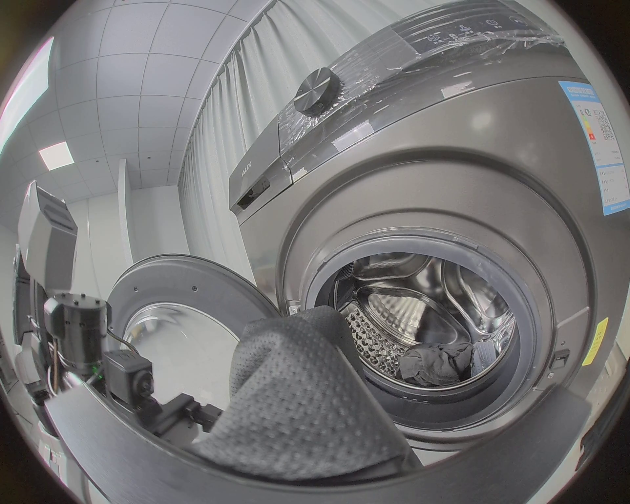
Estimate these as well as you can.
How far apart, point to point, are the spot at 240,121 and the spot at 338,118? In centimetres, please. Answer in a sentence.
The direct distance between the spot at 240,121 and the spot at 338,118 works out to 144.4 cm.

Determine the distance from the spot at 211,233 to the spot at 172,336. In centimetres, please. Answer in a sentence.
The 3D distance between the spot at 211,233 and the spot at 172,336 comes to 193.6 cm.

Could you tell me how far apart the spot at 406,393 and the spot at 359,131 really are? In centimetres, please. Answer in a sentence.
The segment joining the spot at 406,393 and the spot at 359,131 has a length of 42.3 cm.

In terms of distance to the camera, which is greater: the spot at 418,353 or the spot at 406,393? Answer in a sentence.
Of the spot at 418,353 and the spot at 406,393, the one farther from the camera is the spot at 418,353.

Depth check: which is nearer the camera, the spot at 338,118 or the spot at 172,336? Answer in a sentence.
Of the spot at 338,118 and the spot at 172,336, nearest the camera position is the spot at 338,118.

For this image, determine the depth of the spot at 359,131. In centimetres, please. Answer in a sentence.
Seen from the camera, the spot at 359,131 lies at a depth of 13.8 cm.

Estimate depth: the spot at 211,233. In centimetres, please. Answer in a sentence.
The estimated depth of the spot at 211,233 from the camera is 186.1 cm.

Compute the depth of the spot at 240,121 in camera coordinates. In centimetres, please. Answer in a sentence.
Judging by eye, the spot at 240,121 is 108.4 cm from the camera.

